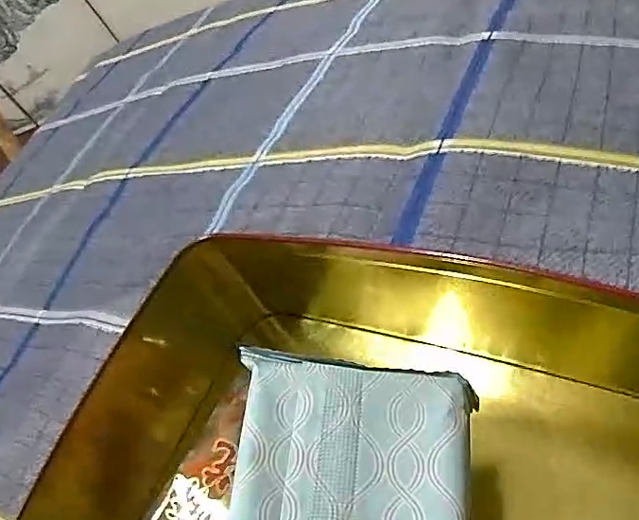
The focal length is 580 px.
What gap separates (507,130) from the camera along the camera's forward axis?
0.830 ft

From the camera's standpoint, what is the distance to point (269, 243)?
0.595 feet

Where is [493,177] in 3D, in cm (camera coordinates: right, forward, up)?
(7.1, 23.5, 3.7)

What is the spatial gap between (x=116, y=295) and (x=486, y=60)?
0.230 m

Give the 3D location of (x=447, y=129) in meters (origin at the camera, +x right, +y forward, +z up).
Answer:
(0.059, 0.270, 0.064)

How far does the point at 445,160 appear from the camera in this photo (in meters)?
0.253

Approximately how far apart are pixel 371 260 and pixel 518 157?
0.365ft

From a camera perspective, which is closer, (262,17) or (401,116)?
(401,116)

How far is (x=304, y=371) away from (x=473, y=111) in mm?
189

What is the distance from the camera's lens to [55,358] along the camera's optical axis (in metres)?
0.277

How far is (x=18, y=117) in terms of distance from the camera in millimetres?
1753

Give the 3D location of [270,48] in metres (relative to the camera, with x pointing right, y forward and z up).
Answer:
(-0.036, 0.422, 0.162)

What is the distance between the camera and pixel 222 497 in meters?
0.157

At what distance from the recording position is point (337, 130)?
304 mm

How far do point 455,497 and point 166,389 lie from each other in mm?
113

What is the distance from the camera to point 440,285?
0.516ft

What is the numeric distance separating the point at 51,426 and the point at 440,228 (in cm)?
19.3

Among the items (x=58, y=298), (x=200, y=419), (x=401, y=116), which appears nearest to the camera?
(x=200, y=419)

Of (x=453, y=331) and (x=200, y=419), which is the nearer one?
(x=453, y=331)

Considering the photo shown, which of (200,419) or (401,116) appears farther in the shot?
(401,116)

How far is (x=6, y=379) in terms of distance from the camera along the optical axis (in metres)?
0.287

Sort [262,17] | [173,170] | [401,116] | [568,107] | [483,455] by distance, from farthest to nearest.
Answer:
[262,17]
[173,170]
[401,116]
[568,107]
[483,455]

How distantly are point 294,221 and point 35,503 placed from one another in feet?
0.532
